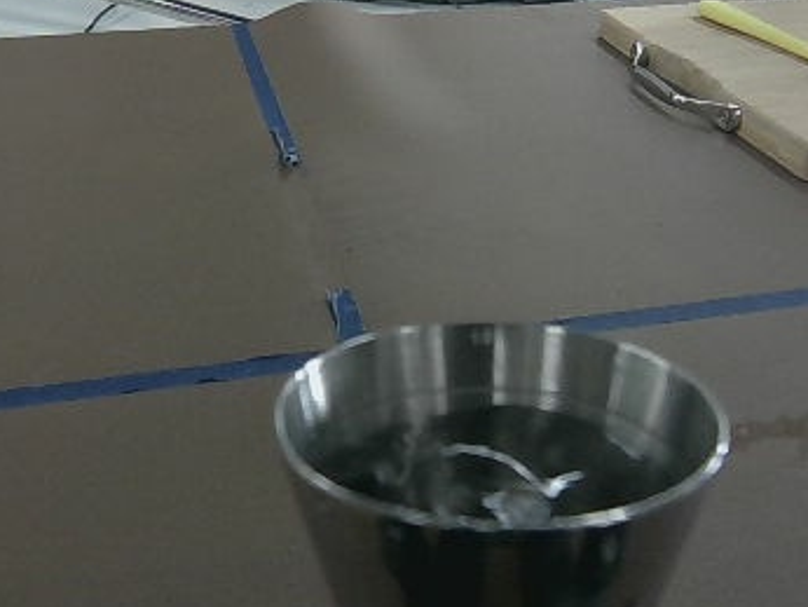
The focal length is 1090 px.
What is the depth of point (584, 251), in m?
0.413
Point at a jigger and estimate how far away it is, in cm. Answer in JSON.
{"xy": [464, 563], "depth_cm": 15.4}
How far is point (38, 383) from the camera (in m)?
0.334
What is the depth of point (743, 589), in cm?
25.6
